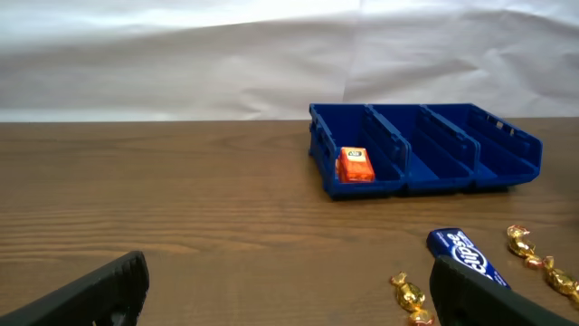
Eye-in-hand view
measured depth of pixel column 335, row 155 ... 14.9 inches.
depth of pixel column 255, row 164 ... 18.8 inches.
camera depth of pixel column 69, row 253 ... 12.2 inches.
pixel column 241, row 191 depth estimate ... 16.4 inches.
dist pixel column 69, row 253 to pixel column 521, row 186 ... 24.3 inches.
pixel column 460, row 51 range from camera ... 22.3 inches.
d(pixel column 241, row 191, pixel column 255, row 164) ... 2.9 inches.
